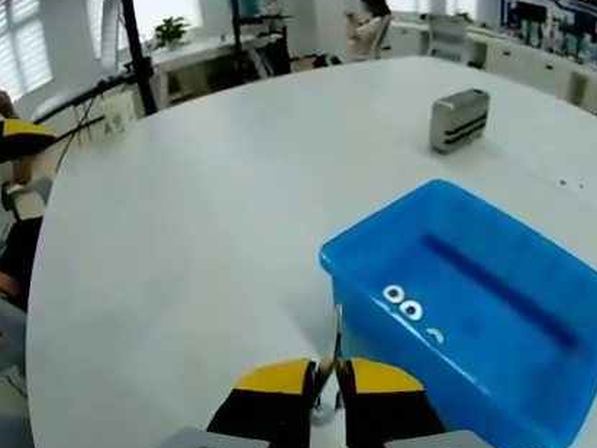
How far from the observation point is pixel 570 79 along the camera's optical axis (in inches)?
55.39

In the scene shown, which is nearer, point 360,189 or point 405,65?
point 360,189

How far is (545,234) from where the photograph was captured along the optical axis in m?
0.223

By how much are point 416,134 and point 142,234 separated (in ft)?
1.207

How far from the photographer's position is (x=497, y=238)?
0.596 ft

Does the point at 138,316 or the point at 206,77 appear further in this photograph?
the point at 206,77

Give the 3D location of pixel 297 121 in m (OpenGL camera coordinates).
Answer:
(-0.003, 0.159, -0.459)

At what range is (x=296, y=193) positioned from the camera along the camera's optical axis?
1.010ft

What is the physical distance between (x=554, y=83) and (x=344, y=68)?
81.29 inches

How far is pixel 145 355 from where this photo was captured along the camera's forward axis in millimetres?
179

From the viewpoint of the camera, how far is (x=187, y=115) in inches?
21.74

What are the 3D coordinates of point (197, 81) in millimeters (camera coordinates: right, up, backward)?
(-948, 1282, -2497)

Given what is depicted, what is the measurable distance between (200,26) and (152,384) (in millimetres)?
4578

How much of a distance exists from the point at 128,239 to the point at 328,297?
0.674ft

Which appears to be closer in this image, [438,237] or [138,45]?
[438,237]

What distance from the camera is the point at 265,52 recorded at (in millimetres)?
2228

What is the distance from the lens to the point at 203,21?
3.473 meters
